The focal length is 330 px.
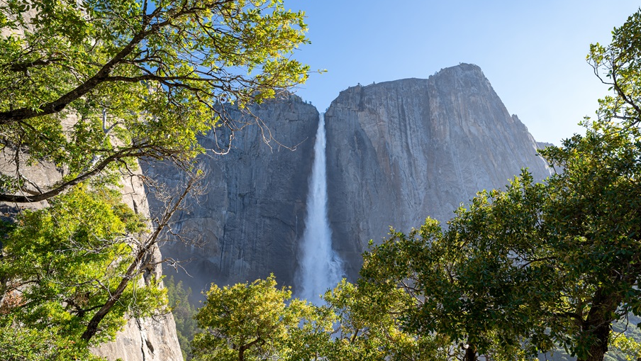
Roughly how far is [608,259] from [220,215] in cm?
5534

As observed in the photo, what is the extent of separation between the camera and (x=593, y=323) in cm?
568

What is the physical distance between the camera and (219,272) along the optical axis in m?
52.2

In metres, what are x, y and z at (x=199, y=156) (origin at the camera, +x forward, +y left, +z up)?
(50.78, 18.14, 3.63)

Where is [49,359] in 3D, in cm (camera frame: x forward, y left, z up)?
(676, 534, -355)

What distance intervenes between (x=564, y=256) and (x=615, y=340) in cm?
432

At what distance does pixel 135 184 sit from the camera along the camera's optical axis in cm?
2136

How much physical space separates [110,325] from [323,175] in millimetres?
56661

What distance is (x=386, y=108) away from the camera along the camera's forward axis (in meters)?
68.5

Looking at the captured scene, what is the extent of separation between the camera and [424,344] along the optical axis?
7334 millimetres

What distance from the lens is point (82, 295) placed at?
8545mm

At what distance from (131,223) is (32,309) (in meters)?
4.01

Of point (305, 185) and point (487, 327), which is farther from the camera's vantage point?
point (305, 185)

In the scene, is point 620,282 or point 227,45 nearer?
point 620,282

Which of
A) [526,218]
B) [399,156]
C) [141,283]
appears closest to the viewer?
[526,218]

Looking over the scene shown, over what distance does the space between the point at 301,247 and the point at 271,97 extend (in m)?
51.5

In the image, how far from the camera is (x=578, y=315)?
18.0ft

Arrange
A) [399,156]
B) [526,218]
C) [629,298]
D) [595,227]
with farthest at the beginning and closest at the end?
[399,156], [526,218], [595,227], [629,298]

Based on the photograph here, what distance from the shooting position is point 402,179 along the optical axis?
207 ft

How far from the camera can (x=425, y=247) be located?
317 inches

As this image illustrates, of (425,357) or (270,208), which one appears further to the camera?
(270,208)

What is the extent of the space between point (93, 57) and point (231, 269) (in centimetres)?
4973

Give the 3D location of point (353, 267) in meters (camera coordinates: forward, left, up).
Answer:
(53.83, -5.44, -14.25)
